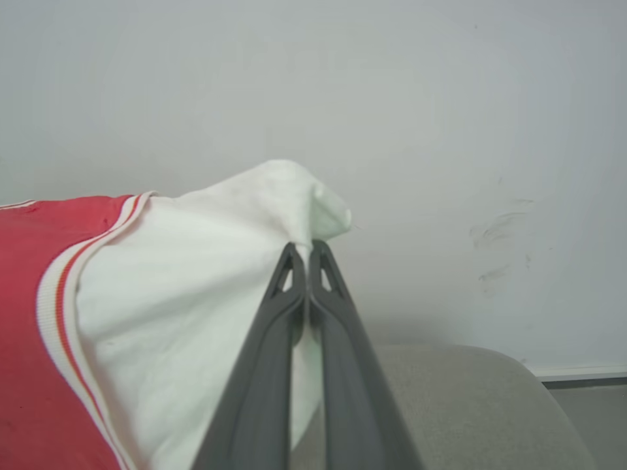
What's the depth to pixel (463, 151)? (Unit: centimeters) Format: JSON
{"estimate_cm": 43.7}
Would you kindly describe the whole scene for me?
A dark gripper is pinching a piece of white and red fabric with striped trim on the left side of the view. Behind it are a rounded grey surface and a plain pale wall with a few scuff marks.
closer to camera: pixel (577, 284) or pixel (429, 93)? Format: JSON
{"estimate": "pixel (429, 93)"}
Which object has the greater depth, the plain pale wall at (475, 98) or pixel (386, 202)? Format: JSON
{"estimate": "pixel (386, 202)"}
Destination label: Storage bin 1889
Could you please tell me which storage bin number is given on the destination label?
The destination label gives storage bin number 1889.
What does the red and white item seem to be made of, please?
Soft woven or knitted fabric
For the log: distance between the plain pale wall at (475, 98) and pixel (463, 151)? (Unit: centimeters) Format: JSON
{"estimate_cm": 6.9}
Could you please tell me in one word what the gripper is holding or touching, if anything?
Fabric
